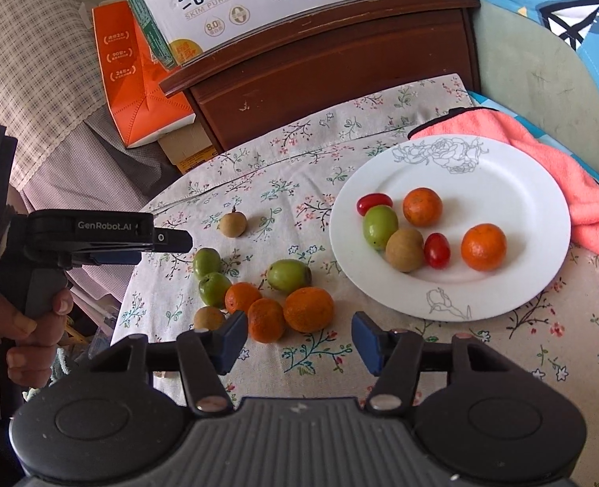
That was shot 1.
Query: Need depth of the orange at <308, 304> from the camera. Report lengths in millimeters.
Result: 183
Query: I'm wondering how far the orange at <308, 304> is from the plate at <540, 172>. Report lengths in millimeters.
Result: 224
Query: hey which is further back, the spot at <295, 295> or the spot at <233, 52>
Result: spot at <233, 52>
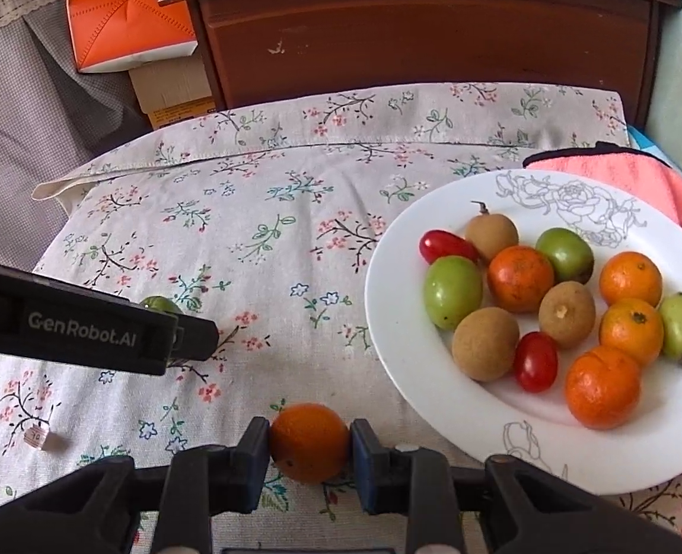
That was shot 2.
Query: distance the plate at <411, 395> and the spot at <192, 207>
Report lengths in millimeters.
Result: 222
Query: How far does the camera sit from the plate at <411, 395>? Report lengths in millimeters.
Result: 165
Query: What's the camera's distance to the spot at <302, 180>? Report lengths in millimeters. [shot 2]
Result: 319
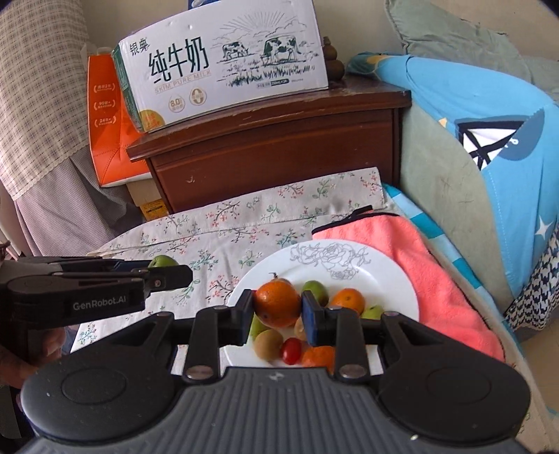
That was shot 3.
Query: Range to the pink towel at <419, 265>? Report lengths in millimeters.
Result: 254
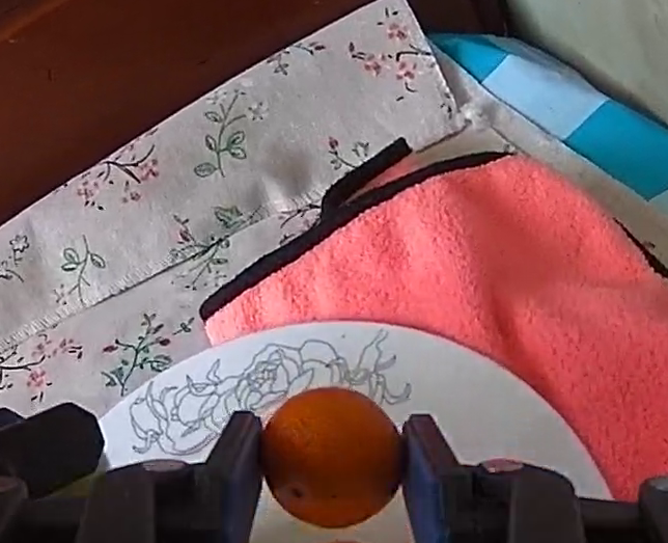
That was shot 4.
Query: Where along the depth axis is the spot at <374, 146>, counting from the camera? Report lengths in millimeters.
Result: 349
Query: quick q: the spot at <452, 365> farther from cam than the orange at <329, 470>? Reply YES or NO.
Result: YES
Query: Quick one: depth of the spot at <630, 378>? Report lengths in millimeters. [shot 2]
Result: 136
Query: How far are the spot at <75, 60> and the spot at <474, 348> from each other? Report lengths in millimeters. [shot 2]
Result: 547
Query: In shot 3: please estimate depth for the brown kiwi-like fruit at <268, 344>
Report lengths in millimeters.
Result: 222
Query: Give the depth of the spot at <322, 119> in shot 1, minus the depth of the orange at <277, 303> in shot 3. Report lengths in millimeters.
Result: 246
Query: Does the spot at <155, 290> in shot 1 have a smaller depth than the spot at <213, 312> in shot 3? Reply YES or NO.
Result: NO
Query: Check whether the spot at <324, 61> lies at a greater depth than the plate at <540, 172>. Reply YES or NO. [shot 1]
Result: YES
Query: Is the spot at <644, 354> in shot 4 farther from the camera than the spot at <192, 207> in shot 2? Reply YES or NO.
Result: NO
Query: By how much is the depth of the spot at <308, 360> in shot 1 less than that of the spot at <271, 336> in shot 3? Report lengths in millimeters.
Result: 43
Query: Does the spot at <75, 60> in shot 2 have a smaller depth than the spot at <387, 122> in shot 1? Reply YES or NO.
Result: NO
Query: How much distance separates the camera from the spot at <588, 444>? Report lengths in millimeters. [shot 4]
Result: 184
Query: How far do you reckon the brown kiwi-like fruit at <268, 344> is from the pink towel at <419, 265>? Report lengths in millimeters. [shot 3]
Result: 181
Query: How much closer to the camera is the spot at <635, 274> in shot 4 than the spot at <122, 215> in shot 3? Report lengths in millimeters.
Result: 362
